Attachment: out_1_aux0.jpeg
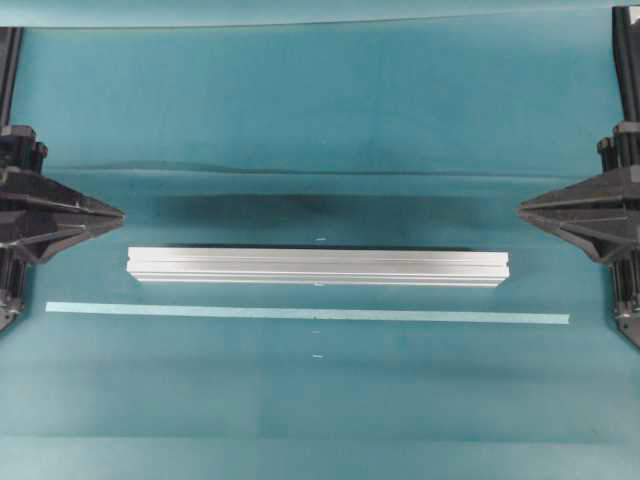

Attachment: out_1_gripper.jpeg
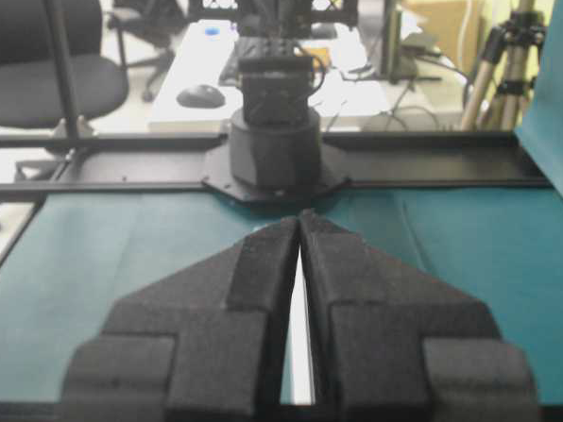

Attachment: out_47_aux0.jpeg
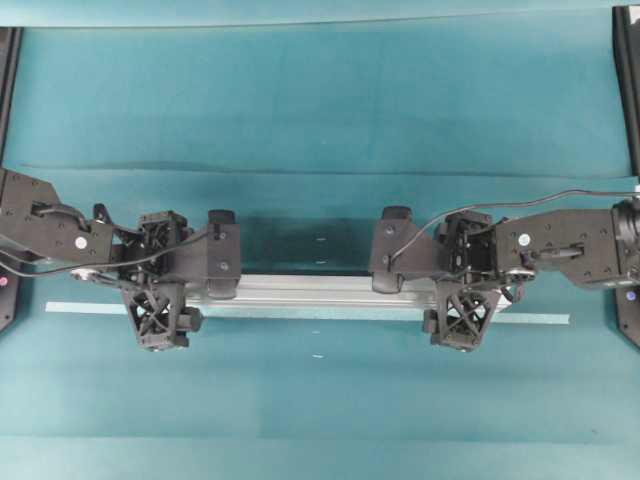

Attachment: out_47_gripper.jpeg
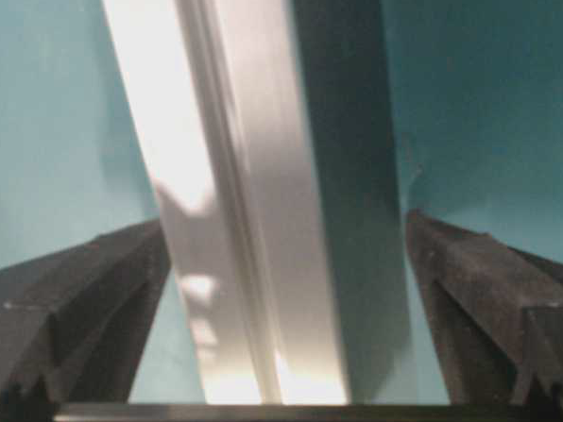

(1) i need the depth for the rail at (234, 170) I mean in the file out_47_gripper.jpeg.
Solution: 11.9 cm.
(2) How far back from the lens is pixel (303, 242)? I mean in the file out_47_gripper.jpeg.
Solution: 11.7 cm.
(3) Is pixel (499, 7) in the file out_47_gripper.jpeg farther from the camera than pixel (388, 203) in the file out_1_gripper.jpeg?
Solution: No.
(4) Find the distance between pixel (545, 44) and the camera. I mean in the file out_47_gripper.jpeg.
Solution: 15.4 cm.
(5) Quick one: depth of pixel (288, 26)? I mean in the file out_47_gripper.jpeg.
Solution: 8.8 cm.
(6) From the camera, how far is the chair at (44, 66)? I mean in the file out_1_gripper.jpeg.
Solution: 178.4 cm.
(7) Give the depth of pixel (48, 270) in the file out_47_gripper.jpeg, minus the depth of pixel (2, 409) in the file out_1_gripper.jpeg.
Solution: -36.7 cm.
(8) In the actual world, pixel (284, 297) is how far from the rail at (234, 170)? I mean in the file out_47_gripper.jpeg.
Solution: 2.7 cm.
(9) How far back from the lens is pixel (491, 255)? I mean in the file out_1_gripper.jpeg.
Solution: 65.2 cm.
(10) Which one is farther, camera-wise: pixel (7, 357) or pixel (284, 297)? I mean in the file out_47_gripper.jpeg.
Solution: Pixel (284, 297).
